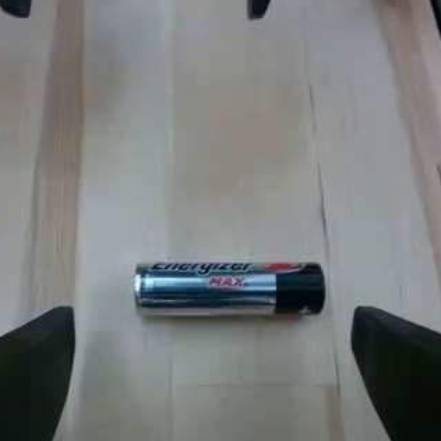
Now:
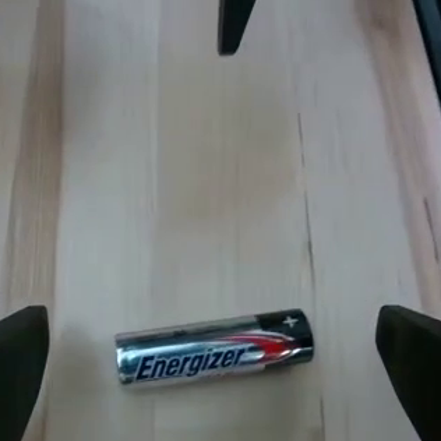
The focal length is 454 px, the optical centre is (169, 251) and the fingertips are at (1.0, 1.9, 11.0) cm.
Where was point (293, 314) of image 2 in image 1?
[307, 267]
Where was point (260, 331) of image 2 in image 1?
[273, 278]
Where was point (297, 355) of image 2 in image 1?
[309, 306]
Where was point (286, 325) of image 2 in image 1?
[299, 276]
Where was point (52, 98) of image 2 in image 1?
[72, 85]
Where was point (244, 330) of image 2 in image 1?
[258, 274]
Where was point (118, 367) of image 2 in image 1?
[136, 291]
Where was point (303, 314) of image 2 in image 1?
[317, 267]
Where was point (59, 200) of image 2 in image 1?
[79, 174]
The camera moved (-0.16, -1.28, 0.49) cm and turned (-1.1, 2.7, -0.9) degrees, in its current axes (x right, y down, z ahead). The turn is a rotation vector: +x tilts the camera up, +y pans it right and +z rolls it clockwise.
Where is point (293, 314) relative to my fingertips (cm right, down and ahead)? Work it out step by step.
Same point in image 1: (307, 267)
Lens distortion: small
Corrected for the turn = (307, 267) rotated by (1.1, -2.7, 0.9) degrees = (284, 260)
Shift in y = 260 - 314 = -54 px
Pixels from centre = 260 - 251 = 9 px
Depth = (focal length · move down - pixels from centre · move ahead) / shift = (454 · (-1.28) - 9 · 0.49) / (-54) = (-581.12 - 4.41) / (-54) = -585.53 / (-54) = 10.8 cm
Right of the camera = (x - centre x) · depth / focal length = (293 - 169) · 10.8 / 454 = 2.9 cm
Down from the camera = (y - centre y) · depth / focal length = (314 - 251) · 10.8 / 454 = 1.5 cm
From the fingertips = (right, down, depth) - fingertips = (2.9, 1.5, 10.8) - (1.0, 1.9, 11.0) = (1.9, -0.4, -0.2) cm
If I closed now, would that point be between the fingertips? yes
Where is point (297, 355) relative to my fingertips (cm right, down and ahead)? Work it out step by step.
Same point in image 1: (309, 306)
Lens distortion: small
Corrected for the turn = (309, 306) rotated by (1.1, -2.7, 0.9) degrees = (285, 298)
Shift in y = 298 - 355 = -57 px
Pixels from centre = 298 - 251 = 47 px
Depth = (focal length · move down - pixels from centre · move ahead) / shift = (454 · (-1.28) - 47 · 0.49) / (-57) = (-581.12 - 23.03) / (-57) = -604.15 / (-57) = 10.6 cm
Right of the camera = (x - centre x) · depth / focal length = (297 - 169) · 10.6 / 454 = 3.0 cm
Down from the camera = (y - centre y) · depth / focal length = (355 - 251) · 10.6 / 454 = 2.4 cm
From the fingertips = (right, down, depth) - fingertips = (3.0, 2.4, 10.6) - (1.0, 1.9, 11.0) = (2.0, 0.5, -0.4) cm
If I closed now, would that point be between the fingertips? maybe
